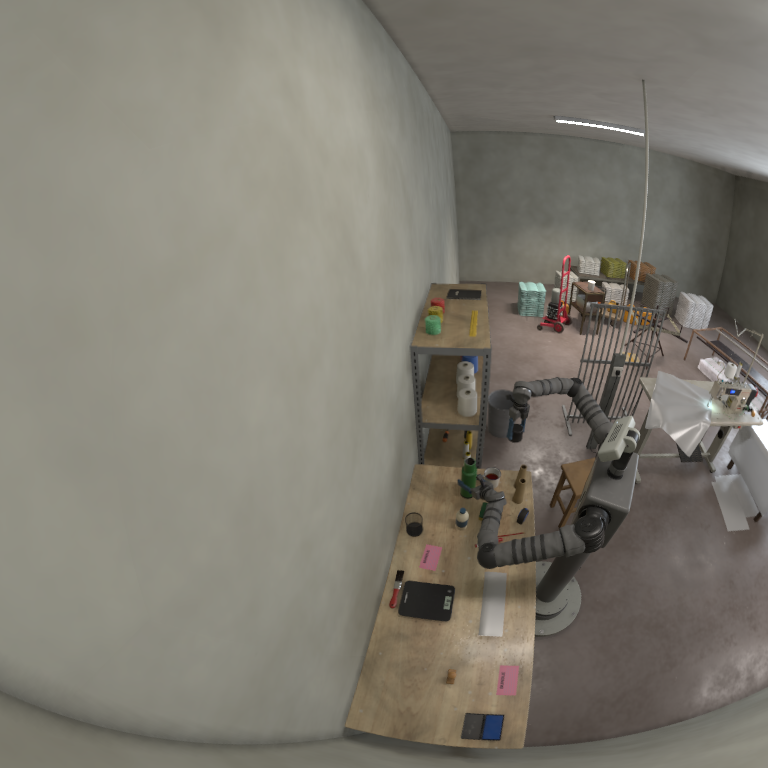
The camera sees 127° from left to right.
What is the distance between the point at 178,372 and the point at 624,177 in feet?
24.32

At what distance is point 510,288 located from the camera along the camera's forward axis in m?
6.17

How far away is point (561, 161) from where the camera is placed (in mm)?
4816

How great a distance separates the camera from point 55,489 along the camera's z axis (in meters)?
0.18

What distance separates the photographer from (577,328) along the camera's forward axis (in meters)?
4.65

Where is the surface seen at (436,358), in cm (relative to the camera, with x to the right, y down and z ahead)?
(36.4, -17.7, 238.4)

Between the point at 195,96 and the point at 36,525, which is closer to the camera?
the point at 36,525

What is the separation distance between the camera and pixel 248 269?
44.1 cm

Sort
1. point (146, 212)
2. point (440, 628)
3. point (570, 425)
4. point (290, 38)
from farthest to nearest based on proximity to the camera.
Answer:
1. point (570, 425)
2. point (440, 628)
3. point (290, 38)
4. point (146, 212)

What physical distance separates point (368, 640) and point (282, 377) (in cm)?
119.7

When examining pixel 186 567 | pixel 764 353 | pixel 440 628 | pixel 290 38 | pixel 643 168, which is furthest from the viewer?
pixel 643 168

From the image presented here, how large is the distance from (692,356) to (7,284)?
6.03 metres

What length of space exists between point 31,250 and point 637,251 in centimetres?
783.3

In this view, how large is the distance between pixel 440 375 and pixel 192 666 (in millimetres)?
2051

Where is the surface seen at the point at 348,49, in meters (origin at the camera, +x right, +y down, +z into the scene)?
(-0.100, -0.941, 0.650)

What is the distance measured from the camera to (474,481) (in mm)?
1598

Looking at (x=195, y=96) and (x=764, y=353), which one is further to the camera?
(x=764, y=353)

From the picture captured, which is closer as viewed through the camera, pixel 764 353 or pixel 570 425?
pixel 570 425

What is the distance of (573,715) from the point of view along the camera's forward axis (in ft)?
3.62

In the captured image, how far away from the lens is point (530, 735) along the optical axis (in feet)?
3.53

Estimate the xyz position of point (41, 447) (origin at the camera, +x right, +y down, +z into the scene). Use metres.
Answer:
(-0.267, 0.050, 0.173)

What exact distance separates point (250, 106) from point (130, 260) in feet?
1.04

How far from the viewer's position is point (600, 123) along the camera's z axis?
271.8cm
